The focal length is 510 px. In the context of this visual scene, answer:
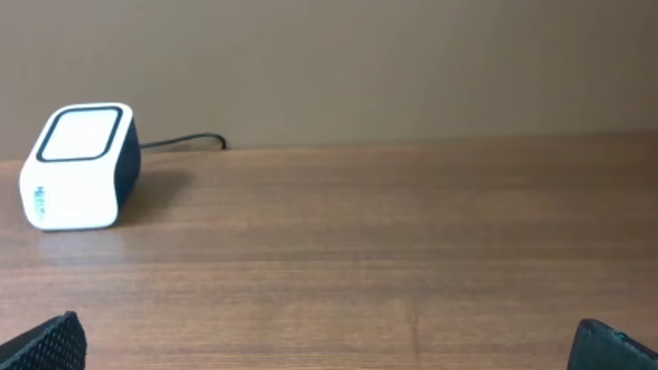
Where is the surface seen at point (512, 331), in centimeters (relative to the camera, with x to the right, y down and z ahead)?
(12.4, 9.9, 34.6)

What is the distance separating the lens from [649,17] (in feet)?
1.842

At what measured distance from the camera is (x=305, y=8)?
21.82 inches

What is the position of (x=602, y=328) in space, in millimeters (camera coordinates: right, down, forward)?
(47, 24, 87)

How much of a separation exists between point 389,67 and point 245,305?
336 millimetres

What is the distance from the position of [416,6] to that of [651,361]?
1.748 ft

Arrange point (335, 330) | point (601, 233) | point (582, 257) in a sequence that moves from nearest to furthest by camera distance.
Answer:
point (335, 330) < point (582, 257) < point (601, 233)

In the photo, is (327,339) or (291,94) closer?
(327,339)

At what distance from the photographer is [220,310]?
377mm

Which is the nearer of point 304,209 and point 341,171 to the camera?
point 304,209

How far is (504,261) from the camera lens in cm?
41.3

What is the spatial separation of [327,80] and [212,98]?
0.463 ft

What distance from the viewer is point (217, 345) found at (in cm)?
34.6

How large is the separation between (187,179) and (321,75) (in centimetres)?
19.6

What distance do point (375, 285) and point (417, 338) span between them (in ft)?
0.197

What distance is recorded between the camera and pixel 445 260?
41.8cm

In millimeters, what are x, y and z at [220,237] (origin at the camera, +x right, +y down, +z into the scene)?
(-99, 47, 463)

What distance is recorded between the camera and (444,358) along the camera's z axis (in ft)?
1.077

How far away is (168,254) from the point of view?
0.442 m

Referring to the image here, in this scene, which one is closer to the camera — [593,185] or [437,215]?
[437,215]

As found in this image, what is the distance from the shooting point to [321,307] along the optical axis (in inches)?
14.78

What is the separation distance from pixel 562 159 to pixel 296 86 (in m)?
0.317

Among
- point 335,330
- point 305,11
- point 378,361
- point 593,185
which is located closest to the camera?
point 378,361
